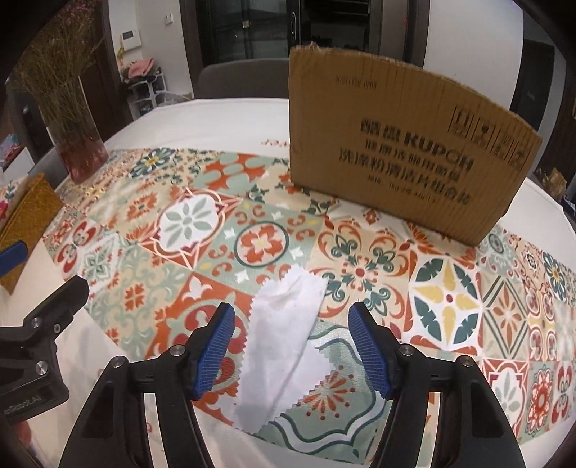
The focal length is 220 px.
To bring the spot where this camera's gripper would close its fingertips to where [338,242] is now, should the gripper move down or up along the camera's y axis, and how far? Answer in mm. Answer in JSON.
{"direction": "up", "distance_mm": 42}

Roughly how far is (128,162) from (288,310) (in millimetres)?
428

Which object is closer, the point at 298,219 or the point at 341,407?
the point at 341,407

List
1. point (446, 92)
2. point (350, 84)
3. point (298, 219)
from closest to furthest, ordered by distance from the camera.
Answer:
point (446, 92), point (350, 84), point (298, 219)

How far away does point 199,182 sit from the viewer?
26.4cm

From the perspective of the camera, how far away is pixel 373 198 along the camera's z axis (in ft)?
0.697

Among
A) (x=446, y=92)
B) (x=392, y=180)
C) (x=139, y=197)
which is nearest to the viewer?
(x=446, y=92)

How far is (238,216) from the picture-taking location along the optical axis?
0.733 feet

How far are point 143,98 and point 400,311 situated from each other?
6.842ft

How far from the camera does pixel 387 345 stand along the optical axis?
7.9 cm

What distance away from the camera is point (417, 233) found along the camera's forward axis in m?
0.205

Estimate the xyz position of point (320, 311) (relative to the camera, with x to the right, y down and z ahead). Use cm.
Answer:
(2.2, 4.8, 16.3)

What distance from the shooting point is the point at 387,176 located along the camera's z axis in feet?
0.606

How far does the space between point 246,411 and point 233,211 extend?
0.617 feet

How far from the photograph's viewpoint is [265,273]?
18.4cm

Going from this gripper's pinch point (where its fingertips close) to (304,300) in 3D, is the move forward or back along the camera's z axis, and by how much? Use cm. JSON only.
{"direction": "forward", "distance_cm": 3.5}

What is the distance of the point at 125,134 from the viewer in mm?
465

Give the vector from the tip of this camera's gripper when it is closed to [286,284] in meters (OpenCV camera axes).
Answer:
(-0.005, -0.007, 0.045)

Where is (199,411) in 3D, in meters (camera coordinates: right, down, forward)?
(-0.065, 0.116, 0.116)

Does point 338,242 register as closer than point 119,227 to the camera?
Yes

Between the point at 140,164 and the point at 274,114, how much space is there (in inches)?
11.22

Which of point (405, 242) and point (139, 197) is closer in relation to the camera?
point (405, 242)

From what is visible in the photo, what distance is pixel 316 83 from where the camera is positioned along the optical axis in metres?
0.143

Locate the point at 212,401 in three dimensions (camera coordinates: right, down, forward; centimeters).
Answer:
(-5.5, 10.8, 12.2)

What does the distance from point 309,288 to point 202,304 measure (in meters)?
0.088

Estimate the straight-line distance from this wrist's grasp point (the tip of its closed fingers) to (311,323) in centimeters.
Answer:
3.5

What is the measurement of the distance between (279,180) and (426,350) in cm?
23.6
